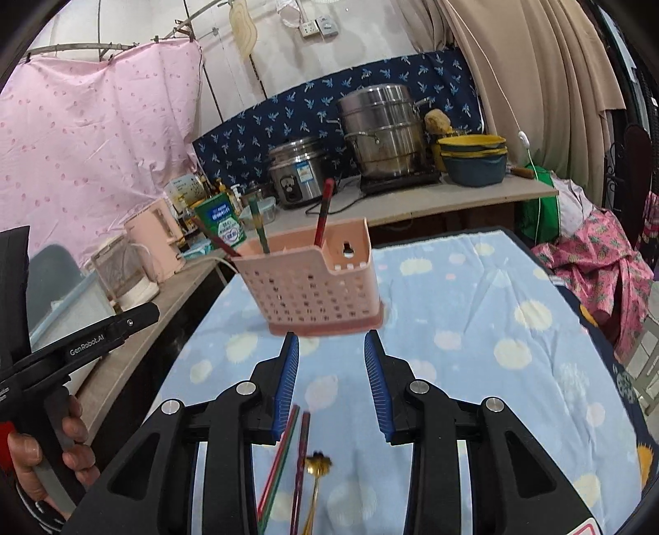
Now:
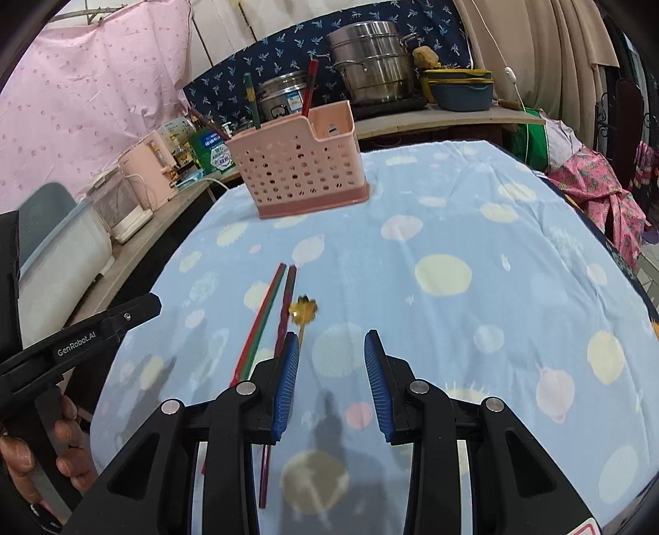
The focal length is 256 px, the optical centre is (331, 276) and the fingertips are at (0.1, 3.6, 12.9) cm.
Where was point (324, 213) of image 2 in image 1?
[336, 342]
